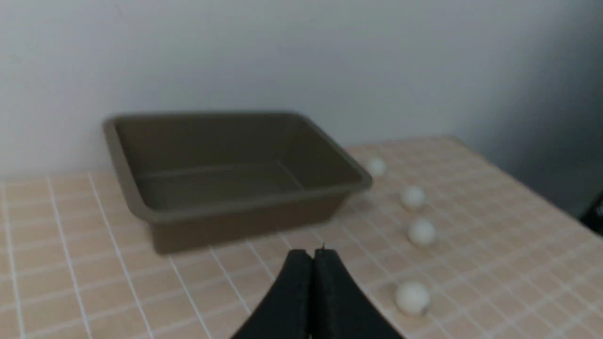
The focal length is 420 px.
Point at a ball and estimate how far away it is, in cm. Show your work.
Location: (413, 298)
Endpoints: (395, 298), (430, 298)
Size in pixels = 430 - 395 = 35 px
Physical size ≈ 4.0 cm
Depth = focal length * physical size / size in pixels = 420 * 4.0 / 35 = 48.0 cm
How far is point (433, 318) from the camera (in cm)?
50.3
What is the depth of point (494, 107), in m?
1.005
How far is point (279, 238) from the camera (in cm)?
55.6
